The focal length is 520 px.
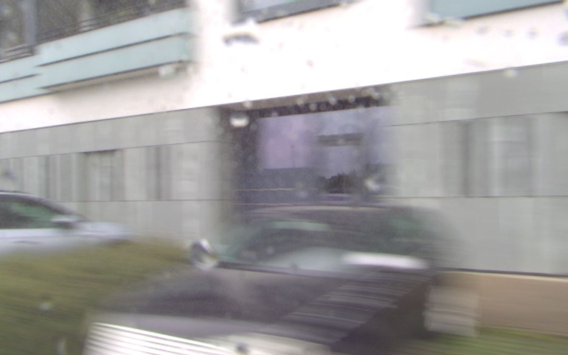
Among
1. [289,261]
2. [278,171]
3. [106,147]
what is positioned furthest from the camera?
[106,147]

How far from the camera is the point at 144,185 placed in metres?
12.5

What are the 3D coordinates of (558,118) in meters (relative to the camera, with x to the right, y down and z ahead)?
(4.21, -0.87, 8.38)

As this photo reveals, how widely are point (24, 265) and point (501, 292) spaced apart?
6197 millimetres

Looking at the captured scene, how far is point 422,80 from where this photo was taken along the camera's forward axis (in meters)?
9.39

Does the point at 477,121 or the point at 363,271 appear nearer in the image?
the point at 363,271

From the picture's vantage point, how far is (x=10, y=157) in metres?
15.1

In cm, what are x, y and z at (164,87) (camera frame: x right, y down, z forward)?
(-281, -202, 1222)

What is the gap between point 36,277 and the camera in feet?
15.0

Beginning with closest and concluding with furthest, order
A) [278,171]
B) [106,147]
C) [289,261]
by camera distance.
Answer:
[289,261]
[278,171]
[106,147]

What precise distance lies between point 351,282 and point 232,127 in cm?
887

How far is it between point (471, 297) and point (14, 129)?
1331 cm

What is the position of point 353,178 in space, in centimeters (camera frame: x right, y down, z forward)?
(142, 3, 1083)

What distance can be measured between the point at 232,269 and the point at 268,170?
815 centimetres

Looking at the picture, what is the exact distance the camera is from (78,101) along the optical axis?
13.7 m

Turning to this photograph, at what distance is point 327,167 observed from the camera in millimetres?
11480

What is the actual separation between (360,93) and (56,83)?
812 cm

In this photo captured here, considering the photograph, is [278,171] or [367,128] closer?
[367,128]

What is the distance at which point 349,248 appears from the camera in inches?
191

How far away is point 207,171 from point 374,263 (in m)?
8.17

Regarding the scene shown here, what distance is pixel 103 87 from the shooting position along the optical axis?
13233 mm

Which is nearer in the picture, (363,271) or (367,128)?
(363,271)

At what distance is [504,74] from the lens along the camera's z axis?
8768mm
